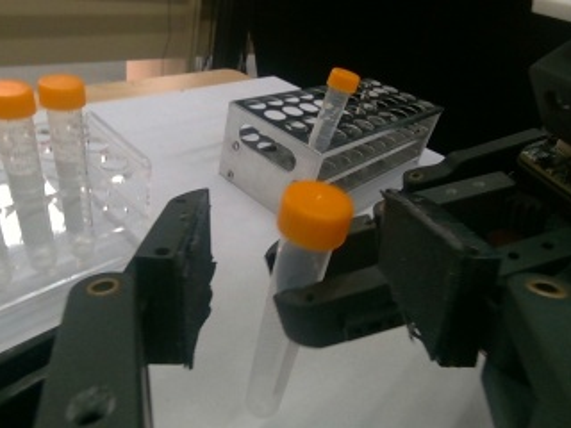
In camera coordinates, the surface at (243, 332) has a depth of 23.3 centimeters.
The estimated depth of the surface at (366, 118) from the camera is 37.5 centimeters.
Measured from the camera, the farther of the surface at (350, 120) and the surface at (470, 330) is the surface at (350, 120).
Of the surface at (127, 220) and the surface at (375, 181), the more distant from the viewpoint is the surface at (375, 181).
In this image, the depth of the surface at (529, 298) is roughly 6.6 centimeters.
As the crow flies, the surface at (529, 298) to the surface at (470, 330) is 1.5 centimeters.
